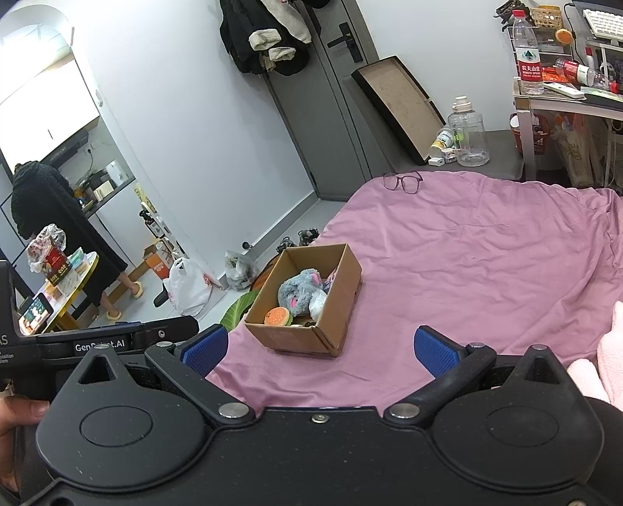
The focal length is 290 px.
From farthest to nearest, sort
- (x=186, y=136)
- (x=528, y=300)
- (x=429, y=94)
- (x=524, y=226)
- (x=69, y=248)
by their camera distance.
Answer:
(x=69, y=248)
(x=186, y=136)
(x=429, y=94)
(x=524, y=226)
(x=528, y=300)

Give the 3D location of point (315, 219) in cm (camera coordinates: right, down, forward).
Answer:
(-2.8, -23.8, 187.5)

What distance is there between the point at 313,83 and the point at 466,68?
2.750 ft

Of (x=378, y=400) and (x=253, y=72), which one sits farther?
(x=253, y=72)

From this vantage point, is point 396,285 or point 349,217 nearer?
point 396,285

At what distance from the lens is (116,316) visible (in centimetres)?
192.2

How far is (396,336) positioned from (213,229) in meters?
1.361

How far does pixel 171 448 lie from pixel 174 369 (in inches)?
1.32

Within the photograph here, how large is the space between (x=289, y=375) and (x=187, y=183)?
1277 mm

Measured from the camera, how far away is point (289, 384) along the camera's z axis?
1.586 ft

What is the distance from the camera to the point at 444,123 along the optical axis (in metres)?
1.124

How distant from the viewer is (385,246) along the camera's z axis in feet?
2.175

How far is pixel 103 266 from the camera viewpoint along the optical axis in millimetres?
1926

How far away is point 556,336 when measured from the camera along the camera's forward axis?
1.040ft

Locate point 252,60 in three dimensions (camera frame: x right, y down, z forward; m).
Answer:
(-0.353, -1.030, 1.253)

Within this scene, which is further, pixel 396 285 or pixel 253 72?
pixel 253 72

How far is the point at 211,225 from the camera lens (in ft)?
5.136

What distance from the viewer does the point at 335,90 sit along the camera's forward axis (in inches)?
53.57

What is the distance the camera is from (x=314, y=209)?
198.7 centimetres

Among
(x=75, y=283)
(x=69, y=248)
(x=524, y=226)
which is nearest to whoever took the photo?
(x=524, y=226)

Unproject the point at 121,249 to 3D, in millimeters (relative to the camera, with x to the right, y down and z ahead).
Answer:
(-1773, -61, 2164)

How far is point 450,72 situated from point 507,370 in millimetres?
1276

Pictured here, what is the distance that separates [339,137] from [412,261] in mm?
1219
